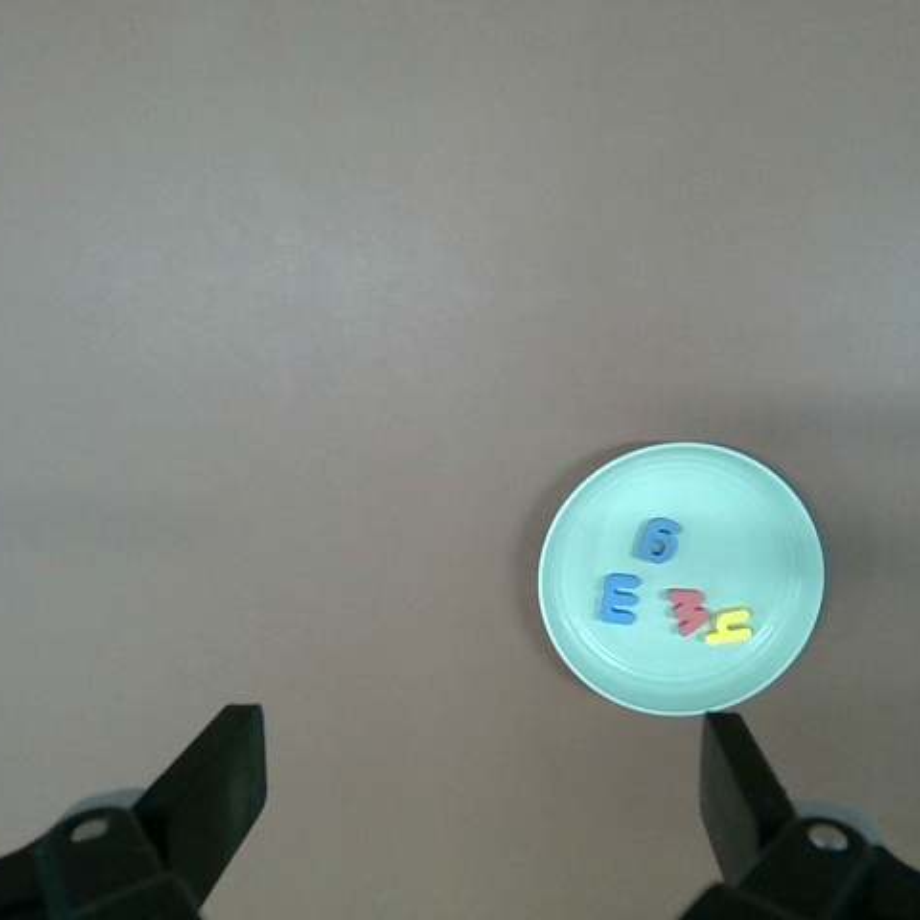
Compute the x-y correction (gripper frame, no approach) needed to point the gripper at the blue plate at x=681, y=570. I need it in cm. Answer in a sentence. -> Move the gripper 11.9 centimeters to the right and 4.5 centimeters down.
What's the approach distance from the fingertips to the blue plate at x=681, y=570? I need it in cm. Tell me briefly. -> About 37.5 centimeters, forward only.
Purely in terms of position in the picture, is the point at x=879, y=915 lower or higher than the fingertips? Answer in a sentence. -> In the picture, the point at x=879, y=915 appears lower than the fingertips.
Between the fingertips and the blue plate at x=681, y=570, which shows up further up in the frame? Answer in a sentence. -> The blue plate at x=681, y=570 is further up in the frame.
